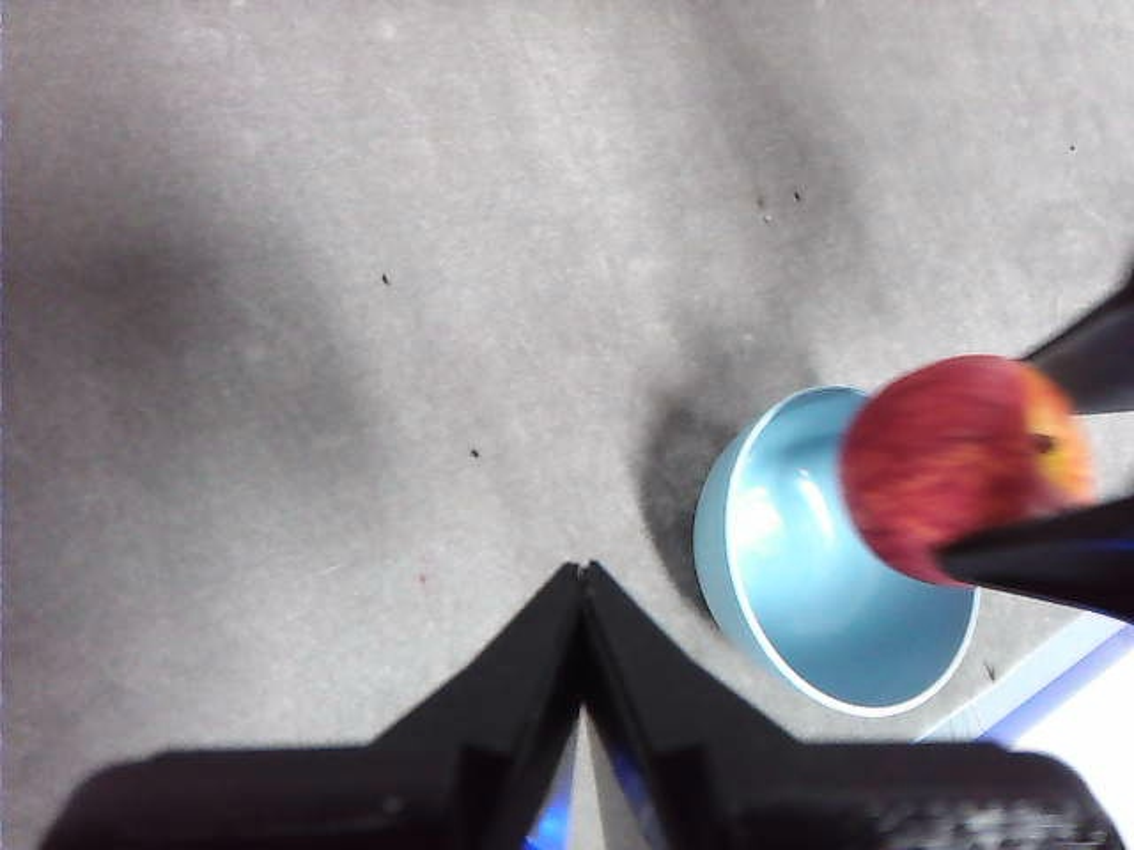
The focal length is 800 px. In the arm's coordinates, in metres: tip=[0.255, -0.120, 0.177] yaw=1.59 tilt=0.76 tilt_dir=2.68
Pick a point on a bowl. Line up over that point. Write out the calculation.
Bowl: at (798, 585)
Spot straight below the gripper: (384, 652)
Error right in the picture ≈ 0.173 m
Error up in the picture ≈ 0.028 m
Picture right, in the arm's axes = (cos(yaw), sin(yaw)) = (cos(1.59), sin(1.59)) = (-0.019, 1.000)
Picture up, in the arm's axes = (-sin(yaw), cos(yaw)) = (-1.000, -0.019)
Move = error right × picture right + error up × picture up = 0.173 × (-0.019, 1.000) + 0.028 × (-1.000, -0.019) = (-0.031, 0.172) m
Target = tip + move = (0.255, -0.120) + (-0.031, 0.172) = (0.224, 0.052) m
Distance to move = √((-0.031)² + 0.172²) = 0.175 m
Already lined up (within 0.02 m)? 0.175 ≥ 0.02, so no
